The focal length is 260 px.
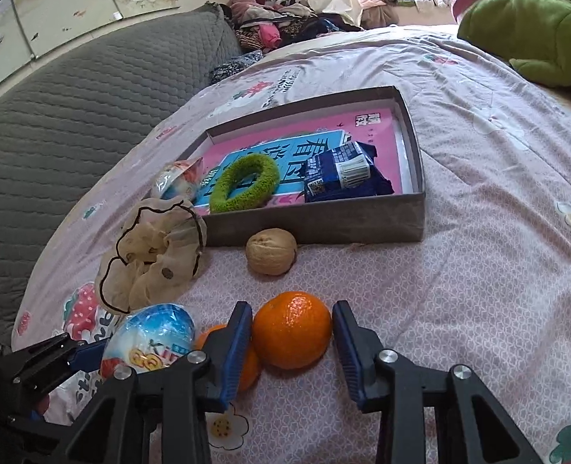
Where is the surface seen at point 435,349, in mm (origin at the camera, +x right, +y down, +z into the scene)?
(69, 54, 94)

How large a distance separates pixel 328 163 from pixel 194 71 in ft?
4.234

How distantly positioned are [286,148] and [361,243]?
0.553 ft

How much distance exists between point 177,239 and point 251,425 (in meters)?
0.133

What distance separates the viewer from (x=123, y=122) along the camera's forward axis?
0.754 metres

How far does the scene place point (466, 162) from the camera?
0.548 feet

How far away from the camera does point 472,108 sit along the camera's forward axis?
0.219m

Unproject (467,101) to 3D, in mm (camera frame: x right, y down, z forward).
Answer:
(234, -174, 234)

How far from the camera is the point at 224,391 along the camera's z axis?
0.216 ft

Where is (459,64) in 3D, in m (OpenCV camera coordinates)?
(0.333, -0.333, 0.327)

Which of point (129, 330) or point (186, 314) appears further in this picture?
point (186, 314)

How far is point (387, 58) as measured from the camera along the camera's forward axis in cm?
43.6

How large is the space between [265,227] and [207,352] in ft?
0.342

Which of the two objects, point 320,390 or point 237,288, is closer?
point 320,390

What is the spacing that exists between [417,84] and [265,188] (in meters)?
0.314

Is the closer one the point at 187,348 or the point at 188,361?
the point at 188,361

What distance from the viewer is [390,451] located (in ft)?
0.124

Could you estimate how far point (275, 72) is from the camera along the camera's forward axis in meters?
0.637

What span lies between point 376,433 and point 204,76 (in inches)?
57.98

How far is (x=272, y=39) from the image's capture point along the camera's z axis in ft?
4.540

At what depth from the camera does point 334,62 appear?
519 millimetres

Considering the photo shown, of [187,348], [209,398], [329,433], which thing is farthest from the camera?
[187,348]

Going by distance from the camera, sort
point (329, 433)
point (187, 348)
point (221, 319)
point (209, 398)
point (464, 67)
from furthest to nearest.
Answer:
point (464, 67), point (221, 319), point (187, 348), point (329, 433), point (209, 398)
